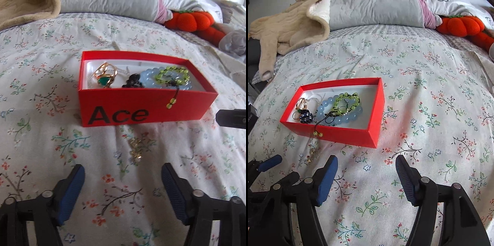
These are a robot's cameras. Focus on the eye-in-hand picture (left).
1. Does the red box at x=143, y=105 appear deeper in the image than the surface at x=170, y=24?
nope
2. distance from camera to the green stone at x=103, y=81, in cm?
16.0
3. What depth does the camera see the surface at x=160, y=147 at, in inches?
6.3
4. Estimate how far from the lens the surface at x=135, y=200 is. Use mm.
121
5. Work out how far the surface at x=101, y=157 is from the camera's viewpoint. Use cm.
14.6
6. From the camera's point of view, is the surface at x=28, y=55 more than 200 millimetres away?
yep
